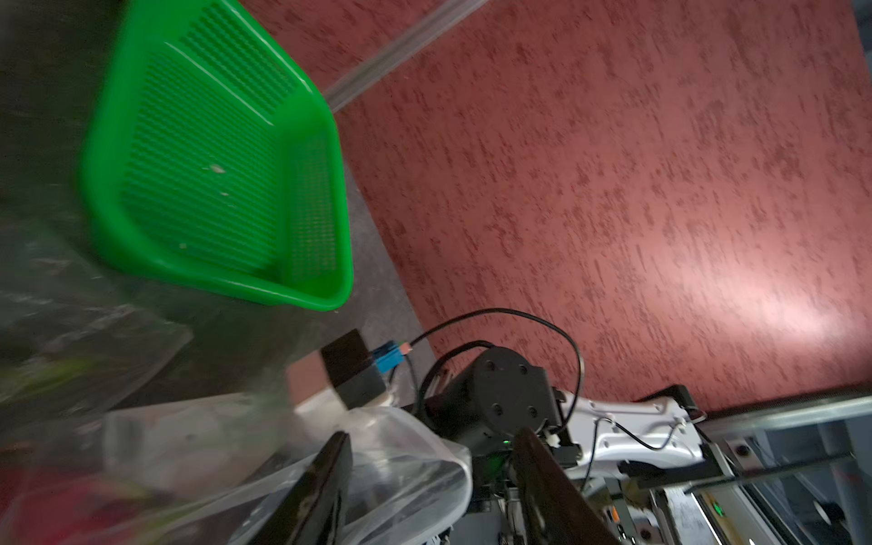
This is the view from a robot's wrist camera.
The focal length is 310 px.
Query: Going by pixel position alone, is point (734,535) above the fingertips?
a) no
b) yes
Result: a) no
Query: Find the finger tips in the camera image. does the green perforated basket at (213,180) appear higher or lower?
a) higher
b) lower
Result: a) higher
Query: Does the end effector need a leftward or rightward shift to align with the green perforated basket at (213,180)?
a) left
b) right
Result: a) left
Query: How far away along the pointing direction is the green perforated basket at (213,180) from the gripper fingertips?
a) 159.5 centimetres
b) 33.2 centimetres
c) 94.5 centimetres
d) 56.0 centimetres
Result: b) 33.2 centimetres
